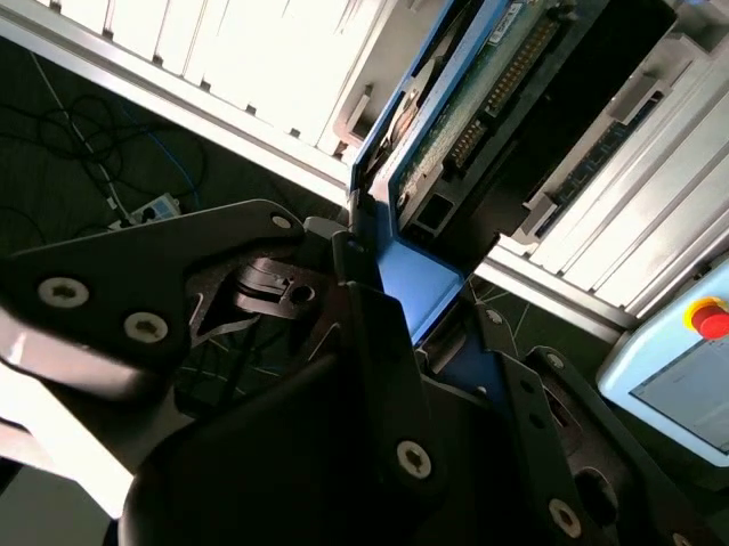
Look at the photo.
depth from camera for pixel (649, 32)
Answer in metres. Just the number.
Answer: 0.094
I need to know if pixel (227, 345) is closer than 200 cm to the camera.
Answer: Yes
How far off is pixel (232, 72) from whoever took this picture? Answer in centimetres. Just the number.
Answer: 35.5
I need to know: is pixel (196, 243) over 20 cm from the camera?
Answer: No
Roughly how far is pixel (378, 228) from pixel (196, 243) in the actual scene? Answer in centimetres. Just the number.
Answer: 6.2
